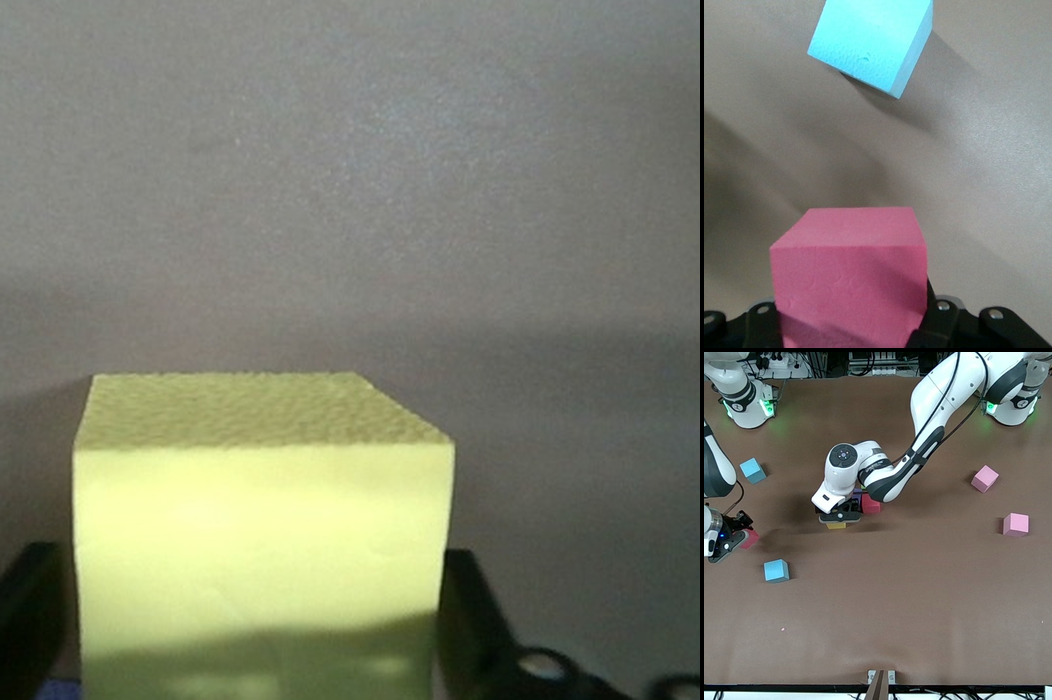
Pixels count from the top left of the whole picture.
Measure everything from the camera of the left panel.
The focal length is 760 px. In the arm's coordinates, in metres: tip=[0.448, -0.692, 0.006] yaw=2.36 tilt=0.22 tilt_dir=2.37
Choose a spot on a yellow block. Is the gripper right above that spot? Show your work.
Yellow block: pixel (265, 568)
Spot straight below the gripper: (250, 598)
Offset right in the image ~ -0.004 m
Offset up in the image ~ 0.027 m
Image right, in the arm's axes = (cos(yaw), sin(yaw)) = (cos(2.36), sin(2.36)) = (-0.710, 0.704)
Image up, in the arm's axes = (-sin(yaw), cos(yaw)) = (-0.704, -0.710)
Move = offset right * image right + offset up * image up = -0.004 * (-0.710, 0.704) + 0.027 * (-0.704, -0.710) = (-0.016, -0.022) m
New position = tip + move = (0.448, -0.692) + (-0.016, -0.022) = (0.432, -0.714) m
Length of the move = sqrt((-0.016)**2 + (-0.022)**2) = 0.027 m
Lined up (within 0.02 m)? 0.027 >= 0.02, so no
